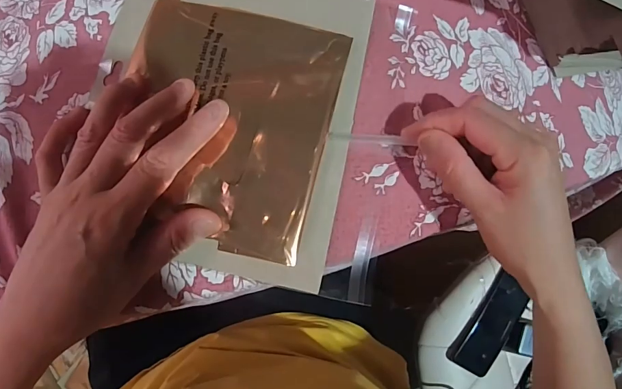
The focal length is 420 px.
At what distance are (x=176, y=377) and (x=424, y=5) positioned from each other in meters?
0.379

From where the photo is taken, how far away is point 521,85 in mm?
279

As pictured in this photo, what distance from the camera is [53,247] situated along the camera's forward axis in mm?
177

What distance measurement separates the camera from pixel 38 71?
0.227 metres

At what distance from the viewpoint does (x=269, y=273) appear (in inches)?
9.19

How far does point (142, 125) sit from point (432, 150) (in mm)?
157

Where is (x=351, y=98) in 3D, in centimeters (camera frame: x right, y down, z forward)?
(2.6, -5.9, 25.5)

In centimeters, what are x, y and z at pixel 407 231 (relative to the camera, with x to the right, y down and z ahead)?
(5.9, 2.2, 25.2)

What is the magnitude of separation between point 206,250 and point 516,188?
6.84 inches

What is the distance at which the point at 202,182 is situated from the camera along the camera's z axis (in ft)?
0.775

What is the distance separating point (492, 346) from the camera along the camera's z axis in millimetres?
588

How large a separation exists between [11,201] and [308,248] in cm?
18.5

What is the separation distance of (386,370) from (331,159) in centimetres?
30.1

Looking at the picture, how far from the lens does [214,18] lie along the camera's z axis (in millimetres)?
241

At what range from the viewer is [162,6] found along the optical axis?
0.789 ft

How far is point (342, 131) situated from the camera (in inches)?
9.84

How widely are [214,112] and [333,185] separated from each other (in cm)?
7.9

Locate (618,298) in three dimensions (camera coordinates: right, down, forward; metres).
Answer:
(0.533, 0.172, 0.564)
